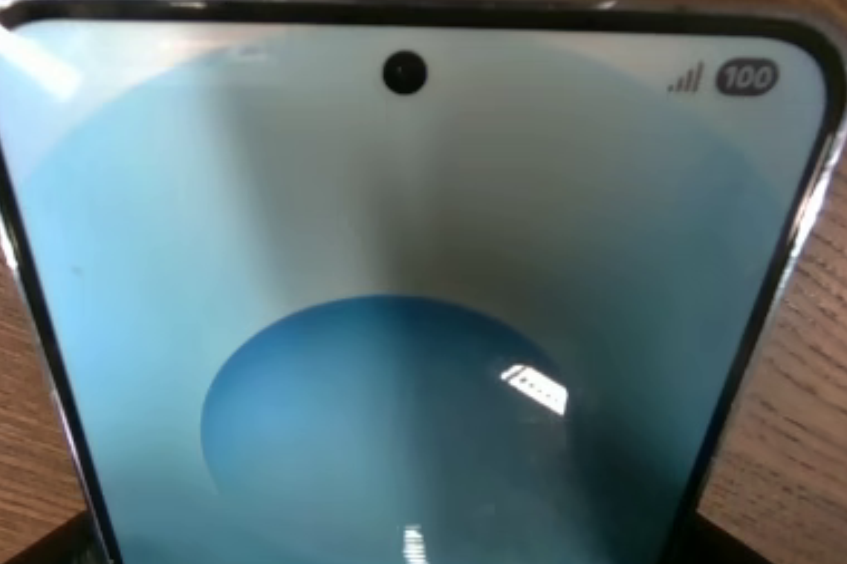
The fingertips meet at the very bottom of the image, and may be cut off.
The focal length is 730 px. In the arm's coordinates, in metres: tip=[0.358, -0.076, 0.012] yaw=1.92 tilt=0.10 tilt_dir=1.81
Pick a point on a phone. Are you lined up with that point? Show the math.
Phone: at (404, 224)
Where the gripper would land: (381, 547)
Offset right in the picture ~ 0.001 m
Offset up in the picture ~ 0.049 m
Picture right, in the arm's axes = (cos(yaw), sin(yaw)) = (cos(1.92), sin(1.92)) = (-0.342, 0.940)
Picture up, in the arm's axes = (-sin(yaw), cos(yaw)) = (-0.940, -0.342)
Move = offset right * picture right + offset up * picture up = 0.001 * (-0.342, 0.940) + 0.049 * (-0.940, -0.342) = (-0.046, -0.016) m
Target = tip + move = (0.358, -0.076) + (-0.046, -0.016) = (0.312, -0.092) m
Distance to move = sqrt((-0.046)**2 + (-0.016)**2) = 0.049 m
Lined up (within 0.02 m)? 0.049 >= 0.02, so no
